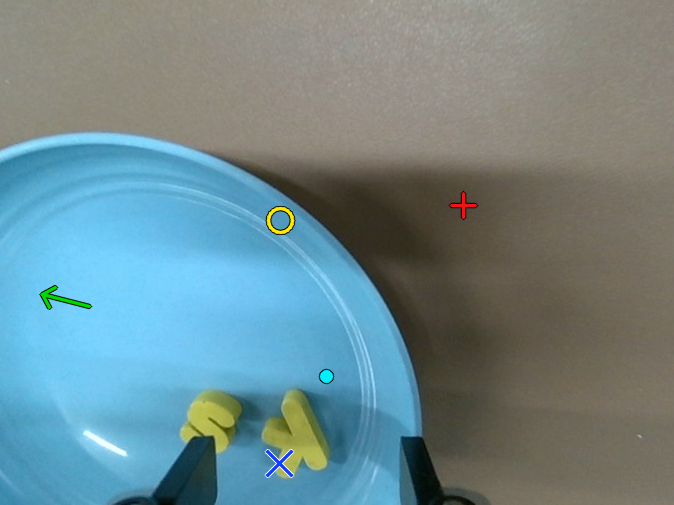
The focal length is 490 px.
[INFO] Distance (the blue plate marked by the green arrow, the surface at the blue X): 112 mm
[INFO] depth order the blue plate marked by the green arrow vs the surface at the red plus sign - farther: the blue plate marked by the green arrow
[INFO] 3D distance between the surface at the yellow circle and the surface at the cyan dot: 62 mm
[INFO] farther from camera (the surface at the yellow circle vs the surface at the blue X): the surface at the blue X
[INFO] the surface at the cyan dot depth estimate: 178 mm
